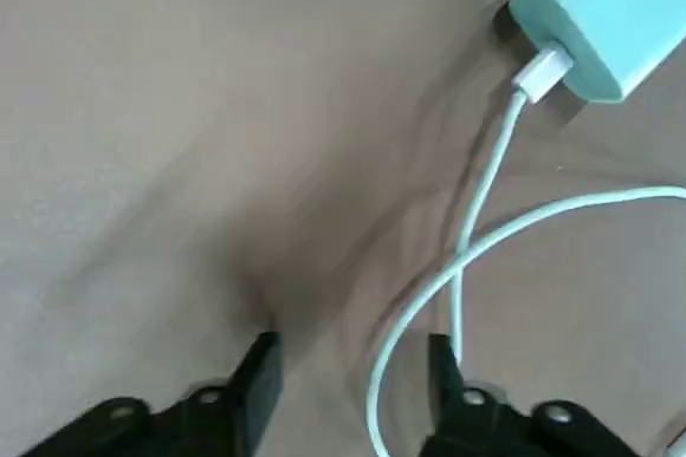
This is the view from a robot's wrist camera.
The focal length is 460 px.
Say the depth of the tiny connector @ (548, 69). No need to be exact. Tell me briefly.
13 centimeters, roughly.
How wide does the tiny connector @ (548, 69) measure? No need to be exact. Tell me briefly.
1 centimeter or so.
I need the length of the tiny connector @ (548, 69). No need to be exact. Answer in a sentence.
My estimate is 2 centimeters.
